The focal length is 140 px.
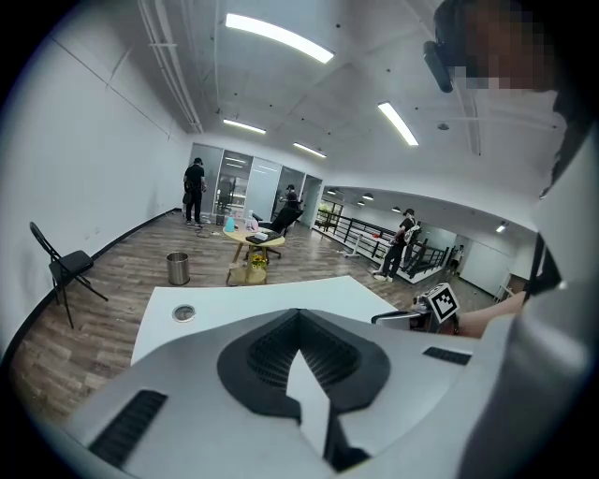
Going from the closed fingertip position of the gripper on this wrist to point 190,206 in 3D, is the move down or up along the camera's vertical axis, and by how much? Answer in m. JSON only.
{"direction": "up", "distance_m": 0.921}

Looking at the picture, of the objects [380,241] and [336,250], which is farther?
[336,250]

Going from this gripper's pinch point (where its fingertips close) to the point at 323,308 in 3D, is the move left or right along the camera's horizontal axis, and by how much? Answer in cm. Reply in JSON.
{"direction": "right", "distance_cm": 8.6}

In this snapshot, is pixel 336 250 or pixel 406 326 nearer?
pixel 406 326

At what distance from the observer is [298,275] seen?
2232 mm

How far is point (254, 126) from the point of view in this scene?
3.23 m

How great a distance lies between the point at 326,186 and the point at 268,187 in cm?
242.0

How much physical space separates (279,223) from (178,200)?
431.3 cm

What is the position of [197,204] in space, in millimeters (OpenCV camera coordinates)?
(-2639, -917, 3228)

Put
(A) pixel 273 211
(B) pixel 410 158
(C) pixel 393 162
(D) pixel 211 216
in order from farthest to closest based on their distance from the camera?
(A) pixel 273 211 → (D) pixel 211 216 → (C) pixel 393 162 → (B) pixel 410 158

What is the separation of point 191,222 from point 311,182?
182.73 inches

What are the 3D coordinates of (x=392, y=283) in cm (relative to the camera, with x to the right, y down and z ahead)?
(209.8, 97.9, 274.3)

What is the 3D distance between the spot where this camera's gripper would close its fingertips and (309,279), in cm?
217.2

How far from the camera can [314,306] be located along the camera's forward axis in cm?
49.8

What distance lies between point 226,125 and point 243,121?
27.55 inches

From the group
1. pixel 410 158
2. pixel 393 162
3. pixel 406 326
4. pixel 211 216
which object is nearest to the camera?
pixel 406 326

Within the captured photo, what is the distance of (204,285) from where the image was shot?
1.41 m

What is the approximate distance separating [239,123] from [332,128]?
9.350 feet

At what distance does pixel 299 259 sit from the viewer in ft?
9.39

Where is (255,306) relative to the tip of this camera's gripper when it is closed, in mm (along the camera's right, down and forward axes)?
(-147, 164, 312)

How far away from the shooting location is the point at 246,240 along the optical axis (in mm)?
1088

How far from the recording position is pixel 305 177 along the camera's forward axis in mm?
5520

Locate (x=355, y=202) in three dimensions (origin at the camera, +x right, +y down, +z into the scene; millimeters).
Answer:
(2284, -1474, 5372)

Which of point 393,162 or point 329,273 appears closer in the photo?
point 329,273

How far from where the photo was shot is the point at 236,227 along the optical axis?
1.30m

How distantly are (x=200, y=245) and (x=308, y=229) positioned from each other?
14.212ft

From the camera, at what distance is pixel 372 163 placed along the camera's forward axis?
154.06 inches
